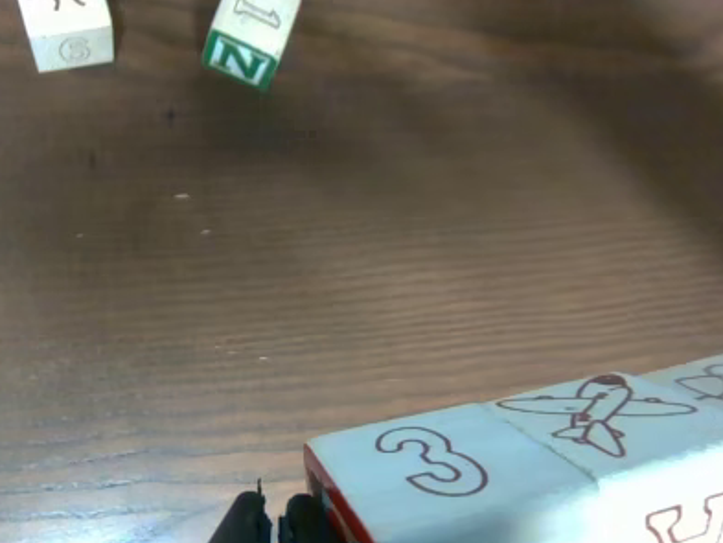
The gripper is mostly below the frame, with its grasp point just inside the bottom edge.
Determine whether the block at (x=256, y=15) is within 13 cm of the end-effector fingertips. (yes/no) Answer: No.
